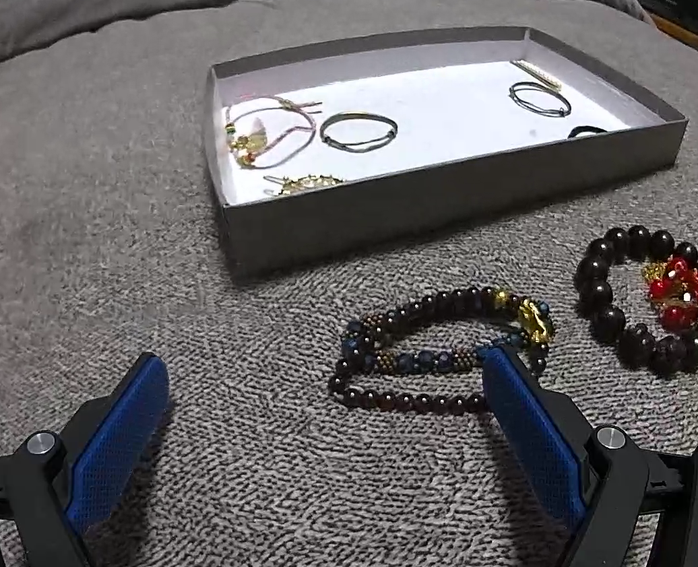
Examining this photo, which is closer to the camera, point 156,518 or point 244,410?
point 156,518

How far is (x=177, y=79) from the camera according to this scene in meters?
0.328

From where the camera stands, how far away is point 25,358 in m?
0.133

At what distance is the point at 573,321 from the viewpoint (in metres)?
0.144

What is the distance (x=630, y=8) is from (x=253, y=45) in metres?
0.914

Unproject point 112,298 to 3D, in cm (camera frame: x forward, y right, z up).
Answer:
(15.9, -10.2, -0.9)

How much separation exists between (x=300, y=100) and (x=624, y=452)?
285 millimetres

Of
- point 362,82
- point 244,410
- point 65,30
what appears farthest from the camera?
point 65,30

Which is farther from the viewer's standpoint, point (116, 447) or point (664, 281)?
point (664, 281)

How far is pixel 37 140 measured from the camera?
266 millimetres

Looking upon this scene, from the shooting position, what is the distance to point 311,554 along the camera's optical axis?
91 mm

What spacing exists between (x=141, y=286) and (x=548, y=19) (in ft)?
2.126

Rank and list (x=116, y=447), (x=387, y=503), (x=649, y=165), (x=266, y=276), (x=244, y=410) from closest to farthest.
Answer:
(x=116, y=447), (x=387, y=503), (x=244, y=410), (x=266, y=276), (x=649, y=165)

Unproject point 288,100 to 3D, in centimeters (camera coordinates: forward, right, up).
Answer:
(27.1, -4.3, 12.9)

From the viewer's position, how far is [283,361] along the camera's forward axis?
0.454 feet

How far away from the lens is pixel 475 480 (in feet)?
0.343

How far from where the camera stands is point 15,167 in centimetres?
24.0

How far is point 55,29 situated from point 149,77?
45.6 centimetres

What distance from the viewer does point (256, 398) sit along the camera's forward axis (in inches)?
5.03

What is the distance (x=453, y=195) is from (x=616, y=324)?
8.5 cm

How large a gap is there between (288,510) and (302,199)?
0.103m

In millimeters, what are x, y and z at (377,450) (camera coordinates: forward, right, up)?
(115, 9, -49)

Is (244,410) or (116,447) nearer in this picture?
(116,447)
